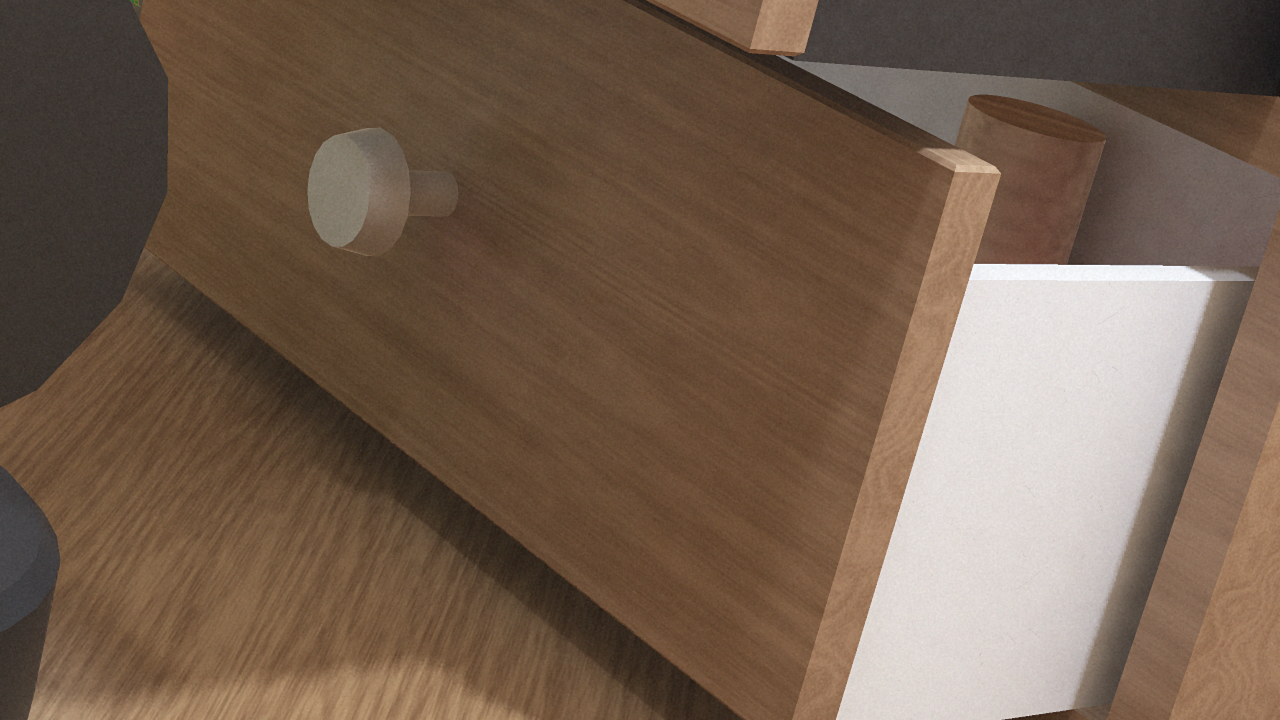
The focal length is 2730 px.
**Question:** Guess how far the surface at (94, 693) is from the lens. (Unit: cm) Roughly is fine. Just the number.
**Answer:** 51

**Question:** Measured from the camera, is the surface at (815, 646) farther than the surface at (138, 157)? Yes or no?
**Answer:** yes

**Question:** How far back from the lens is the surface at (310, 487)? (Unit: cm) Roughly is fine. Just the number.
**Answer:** 62

